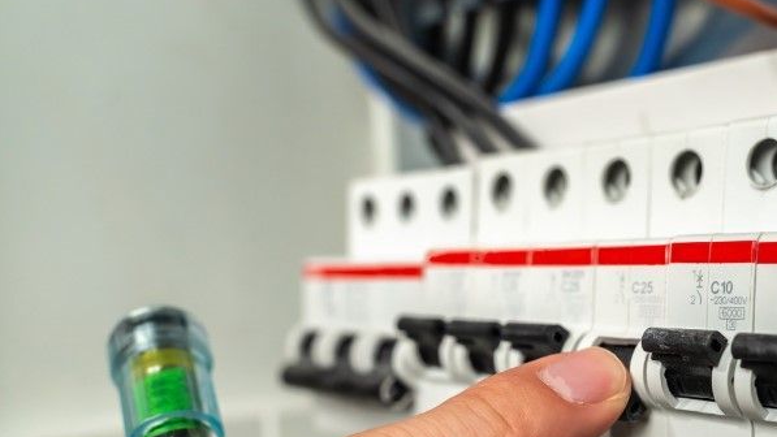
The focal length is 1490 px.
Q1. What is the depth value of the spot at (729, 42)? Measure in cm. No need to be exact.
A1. About 48 cm from the camera.

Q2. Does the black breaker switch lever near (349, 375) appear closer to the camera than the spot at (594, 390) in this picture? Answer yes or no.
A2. no

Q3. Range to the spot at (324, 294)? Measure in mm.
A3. Depth: 527 mm.

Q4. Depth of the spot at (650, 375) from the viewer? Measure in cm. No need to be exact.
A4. Depth: 39 cm.

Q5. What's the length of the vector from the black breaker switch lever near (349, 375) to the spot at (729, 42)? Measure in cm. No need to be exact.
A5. 17 cm or so.

